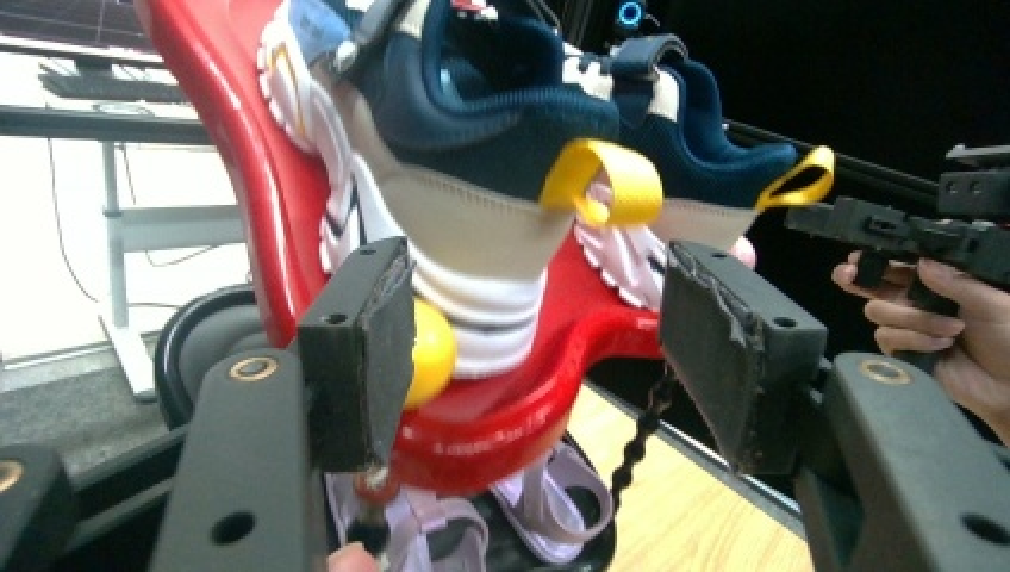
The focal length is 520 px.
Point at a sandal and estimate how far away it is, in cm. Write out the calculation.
Pixel: (541, 511)
Opposite edges: (517, 533), (598, 478)
Apparent span = √((598 - 517)² + (533 - 478)²) = 98 px
True span ≈ 7.1 cm
Depth = focal length · true span / apparent span = 520 · 7.1 / 98 = 37.7 cm
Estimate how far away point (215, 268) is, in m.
2.075
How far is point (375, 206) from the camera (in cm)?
17.3
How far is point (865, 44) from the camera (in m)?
1.067
